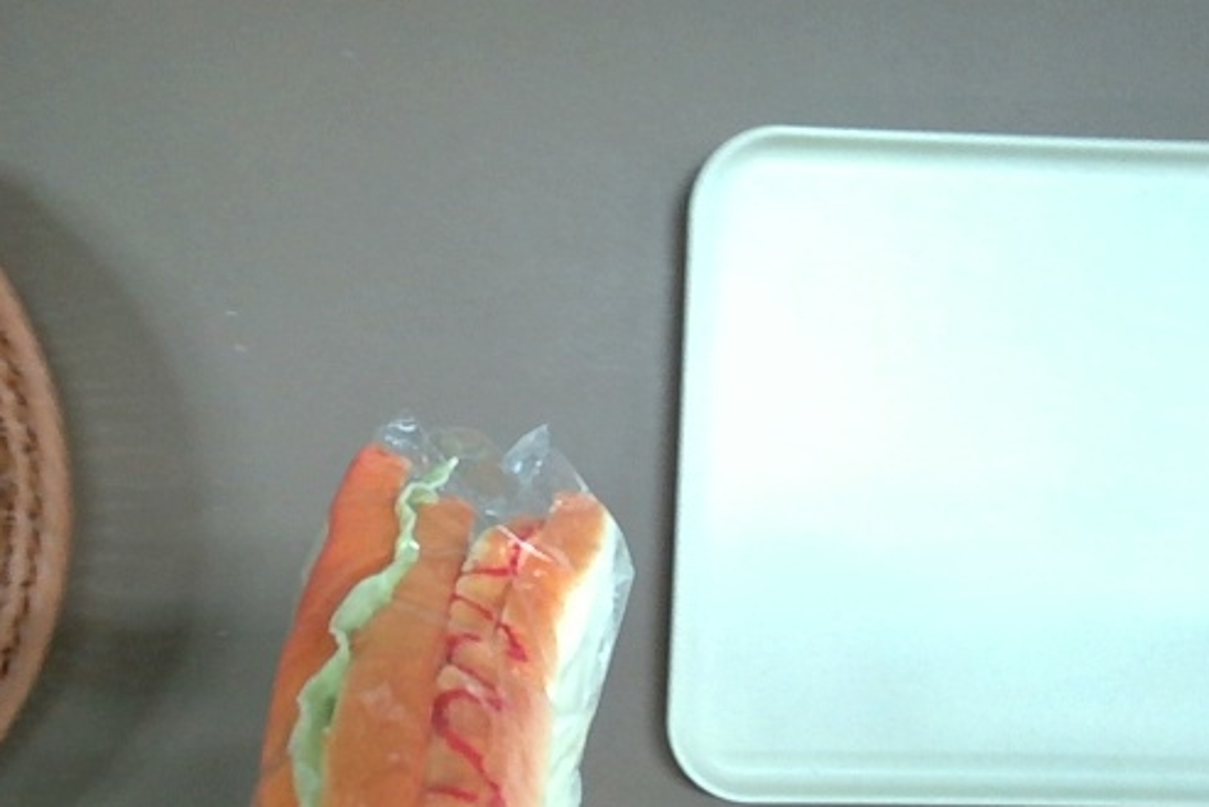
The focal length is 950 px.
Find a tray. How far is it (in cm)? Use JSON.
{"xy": [972, 513], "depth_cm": 38.4}
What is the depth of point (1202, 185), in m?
0.376
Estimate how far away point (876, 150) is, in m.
0.371
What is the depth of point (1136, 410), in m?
0.383
